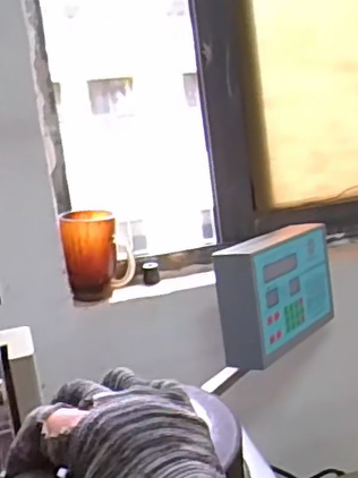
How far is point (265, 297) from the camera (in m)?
0.859
